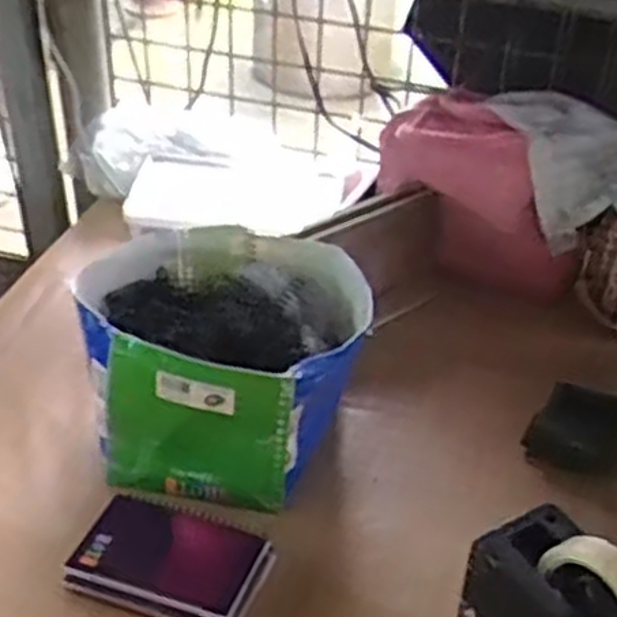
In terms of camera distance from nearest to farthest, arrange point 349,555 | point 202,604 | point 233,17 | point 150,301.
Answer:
point 202,604 < point 349,555 < point 150,301 < point 233,17

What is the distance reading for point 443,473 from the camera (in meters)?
0.853

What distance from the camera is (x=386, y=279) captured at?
3.530 ft

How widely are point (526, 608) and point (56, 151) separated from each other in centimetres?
96.0

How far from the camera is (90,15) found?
1.229 m

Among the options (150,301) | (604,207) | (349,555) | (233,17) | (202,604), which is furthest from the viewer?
(233,17)

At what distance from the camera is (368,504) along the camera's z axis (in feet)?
2.657

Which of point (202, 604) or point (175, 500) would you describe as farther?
point (175, 500)

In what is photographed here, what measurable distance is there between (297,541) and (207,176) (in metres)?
0.602

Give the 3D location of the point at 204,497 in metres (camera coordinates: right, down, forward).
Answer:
(-0.087, 0.159, 0.795)

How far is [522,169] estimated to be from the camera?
1044 mm

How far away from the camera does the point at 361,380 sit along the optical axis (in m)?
0.935

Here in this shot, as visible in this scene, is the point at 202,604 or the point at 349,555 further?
the point at 349,555

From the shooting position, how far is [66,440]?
873 mm

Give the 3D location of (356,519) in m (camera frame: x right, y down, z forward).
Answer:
(0.040, 0.179, 0.794)

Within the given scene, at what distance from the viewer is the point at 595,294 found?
1067mm

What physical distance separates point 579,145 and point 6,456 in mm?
677

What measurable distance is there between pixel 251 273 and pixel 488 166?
0.305 meters

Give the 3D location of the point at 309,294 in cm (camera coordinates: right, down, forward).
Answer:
(0.2, -1.2, 91.9)

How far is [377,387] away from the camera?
0.932m

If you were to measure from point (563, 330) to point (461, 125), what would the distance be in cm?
24.8

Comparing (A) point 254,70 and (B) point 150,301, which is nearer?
(B) point 150,301

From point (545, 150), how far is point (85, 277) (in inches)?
20.29
